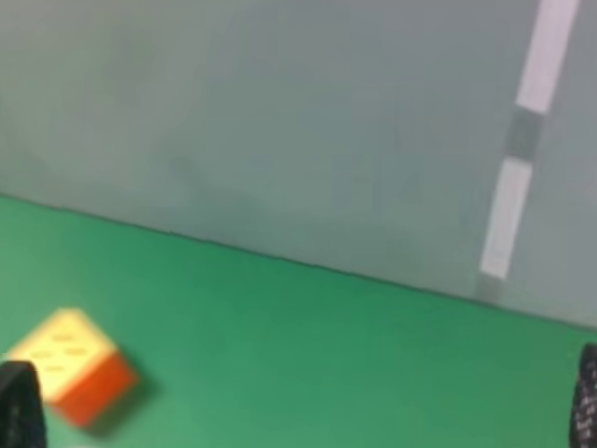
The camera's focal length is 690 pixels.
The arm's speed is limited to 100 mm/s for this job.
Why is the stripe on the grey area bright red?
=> The stripe on the grey area is white, not red.
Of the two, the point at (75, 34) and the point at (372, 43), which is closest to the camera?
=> point at (372, 43)
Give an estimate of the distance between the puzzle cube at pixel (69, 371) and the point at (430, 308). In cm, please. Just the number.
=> 29
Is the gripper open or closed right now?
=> It is open.
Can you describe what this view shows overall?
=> A blurry, block-shaped object with yellow and orange faces sits on a flat green surface at the lower left. Behind it is a plain grey area with a broken white stripe on the right. Dark gripper tips show at the left and right edges.
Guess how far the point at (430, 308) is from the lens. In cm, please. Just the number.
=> 57
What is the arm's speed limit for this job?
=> The arm's speed limit is 100 mm/s.
